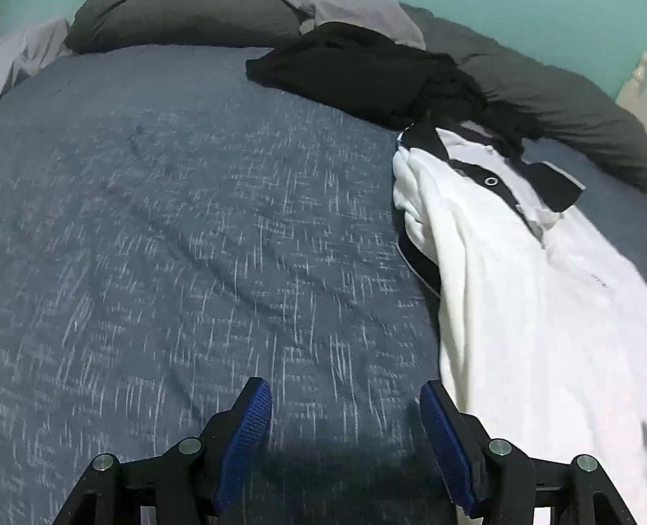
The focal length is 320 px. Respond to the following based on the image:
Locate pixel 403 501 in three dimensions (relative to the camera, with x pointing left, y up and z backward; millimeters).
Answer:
(-33, -99, -101)

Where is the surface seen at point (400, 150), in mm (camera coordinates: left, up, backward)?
(-73, 112, -291)

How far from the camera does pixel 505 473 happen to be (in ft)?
0.177

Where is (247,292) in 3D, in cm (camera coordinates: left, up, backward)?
(3.9, -1.5, -16.0)

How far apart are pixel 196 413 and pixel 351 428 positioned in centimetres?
6.7

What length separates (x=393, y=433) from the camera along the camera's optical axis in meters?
0.124

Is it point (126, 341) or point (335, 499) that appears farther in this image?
point (126, 341)

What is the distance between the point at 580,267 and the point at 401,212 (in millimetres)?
190

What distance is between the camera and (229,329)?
0.469ft

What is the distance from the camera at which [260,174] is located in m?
0.231

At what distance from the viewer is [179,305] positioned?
0.474ft

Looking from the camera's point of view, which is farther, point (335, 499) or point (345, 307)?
point (345, 307)

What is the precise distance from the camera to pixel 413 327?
0.546ft

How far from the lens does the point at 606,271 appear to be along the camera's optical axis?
0.244m

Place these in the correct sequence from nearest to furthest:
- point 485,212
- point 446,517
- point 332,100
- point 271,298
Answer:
point 446,517 → point 271,298 → point 485,212 → point 332,100

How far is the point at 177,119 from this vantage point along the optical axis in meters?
0.279

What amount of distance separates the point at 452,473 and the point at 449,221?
157 mm

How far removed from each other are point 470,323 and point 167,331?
150mm

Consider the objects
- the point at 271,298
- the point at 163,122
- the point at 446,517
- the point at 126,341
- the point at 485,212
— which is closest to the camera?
the point at 446,517

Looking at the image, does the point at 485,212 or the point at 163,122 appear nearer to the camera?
the point at 485,212

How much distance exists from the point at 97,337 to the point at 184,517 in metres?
0.110

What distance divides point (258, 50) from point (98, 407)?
2.081ft

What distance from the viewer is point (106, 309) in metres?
0.131
